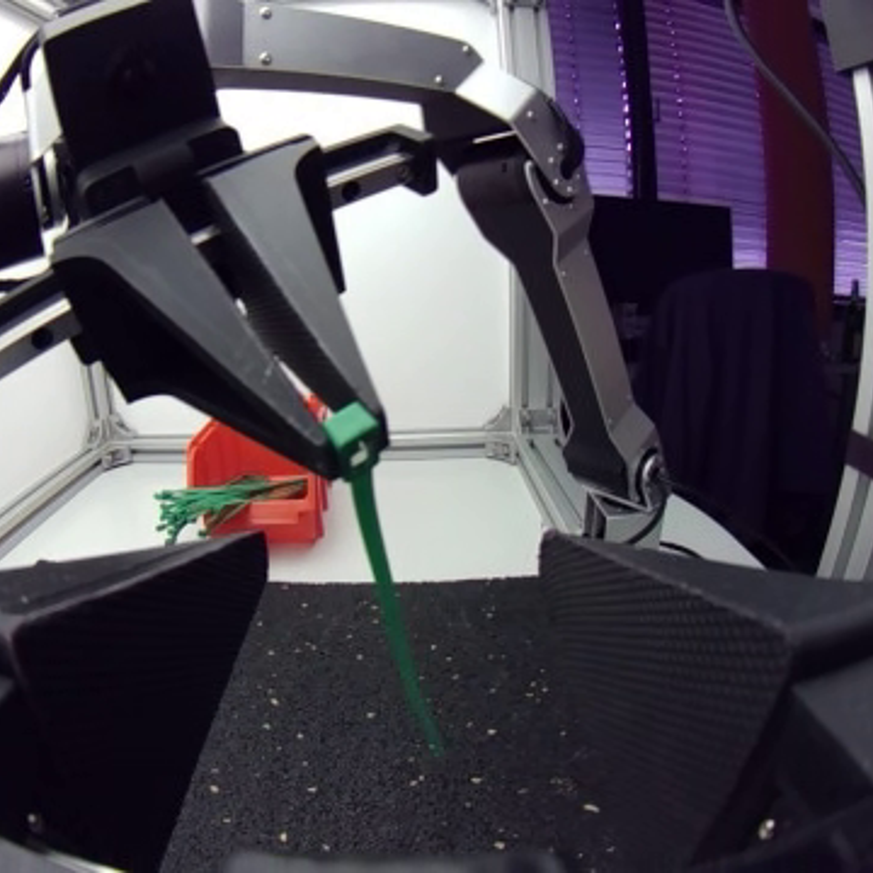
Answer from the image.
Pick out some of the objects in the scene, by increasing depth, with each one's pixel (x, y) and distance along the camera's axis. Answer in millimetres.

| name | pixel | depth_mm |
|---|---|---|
| red plastic bin | [217, 454] | 647 |
| black office chair | [731, 379] | 982 |
| black monitor | [638, 248] | 1729 |

